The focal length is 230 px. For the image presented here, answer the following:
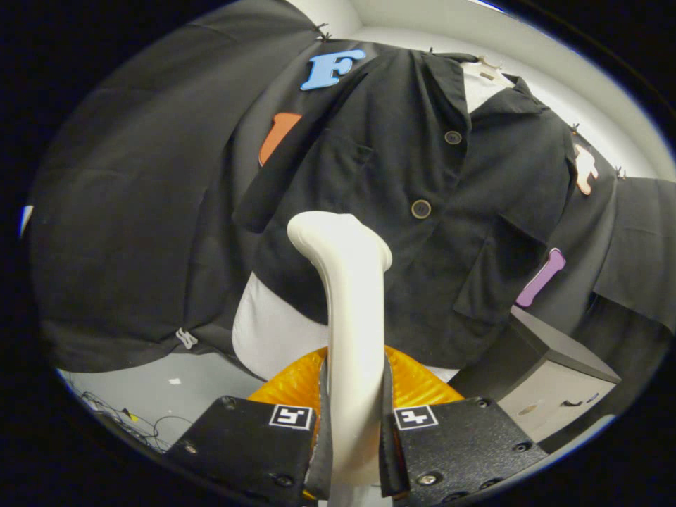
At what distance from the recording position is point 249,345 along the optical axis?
0.925 ft

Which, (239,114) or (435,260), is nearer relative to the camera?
(435,260)

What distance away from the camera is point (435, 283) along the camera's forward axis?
0.25 m

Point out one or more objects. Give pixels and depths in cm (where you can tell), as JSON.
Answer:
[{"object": "black short-sleeved shirt", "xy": [410, 232], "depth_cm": 24.7}, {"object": "white form", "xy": [275, 331], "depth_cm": 27.1}, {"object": "garment steamer", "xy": [351, 310], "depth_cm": 11.5}, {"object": "hanger", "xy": [486, 69]}, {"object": "grey box", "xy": [547, 380]}]

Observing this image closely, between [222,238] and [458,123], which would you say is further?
[222,238]

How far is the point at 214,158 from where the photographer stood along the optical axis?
2.093 ft

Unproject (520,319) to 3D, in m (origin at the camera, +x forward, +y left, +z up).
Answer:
(0.247, -0.274, -0.116)

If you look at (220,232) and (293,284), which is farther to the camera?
(220,232)

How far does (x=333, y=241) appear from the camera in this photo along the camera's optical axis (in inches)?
5.36

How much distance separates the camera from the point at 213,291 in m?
0.93

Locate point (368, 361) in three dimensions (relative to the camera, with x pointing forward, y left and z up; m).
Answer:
(0.098, -0.014, -0.060)

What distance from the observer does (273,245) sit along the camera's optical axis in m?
0.27

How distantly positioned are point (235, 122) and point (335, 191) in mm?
670

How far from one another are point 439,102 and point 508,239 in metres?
0.24

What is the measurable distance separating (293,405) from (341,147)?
0.29 meters

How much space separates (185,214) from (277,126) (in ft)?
1.66

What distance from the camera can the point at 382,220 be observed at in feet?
0.83

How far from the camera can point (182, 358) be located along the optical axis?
919 millimetres
